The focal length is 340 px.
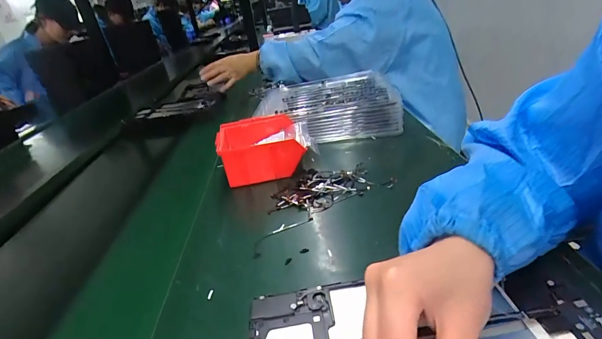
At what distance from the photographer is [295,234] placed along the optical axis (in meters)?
0.397

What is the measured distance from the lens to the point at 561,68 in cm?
155.8

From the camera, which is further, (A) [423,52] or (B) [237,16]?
(B) [237,16]

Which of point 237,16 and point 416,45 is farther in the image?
point 237,16

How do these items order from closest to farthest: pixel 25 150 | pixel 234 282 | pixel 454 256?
1. pixel 454 256
2. pixel 234 282
3. pixel 25 150

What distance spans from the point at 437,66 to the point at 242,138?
53.6 centimetres

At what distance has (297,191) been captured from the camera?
1.573 ft

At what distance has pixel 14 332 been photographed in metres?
0.703

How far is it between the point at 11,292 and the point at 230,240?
65.2 cm

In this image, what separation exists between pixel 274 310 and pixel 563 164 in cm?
28.2

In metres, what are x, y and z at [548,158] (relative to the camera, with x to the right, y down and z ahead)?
(0.226, -0.010, 0.306)

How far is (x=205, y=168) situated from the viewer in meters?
0.929

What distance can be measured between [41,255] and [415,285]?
2.938 ft

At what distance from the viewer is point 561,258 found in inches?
11.77

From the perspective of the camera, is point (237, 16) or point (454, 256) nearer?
point (454, 256)

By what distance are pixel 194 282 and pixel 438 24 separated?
31.35 inches

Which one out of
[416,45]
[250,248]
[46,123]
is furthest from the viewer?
[46,123]

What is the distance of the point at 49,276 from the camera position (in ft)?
2.565

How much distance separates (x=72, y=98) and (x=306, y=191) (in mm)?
1126

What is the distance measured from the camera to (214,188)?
1.752ft

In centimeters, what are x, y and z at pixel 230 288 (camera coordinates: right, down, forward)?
(-7.3, 12.1, 34.3)

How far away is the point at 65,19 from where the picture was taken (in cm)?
125.7

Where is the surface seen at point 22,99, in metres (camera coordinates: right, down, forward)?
(-1.127, -0.282, 1.356)
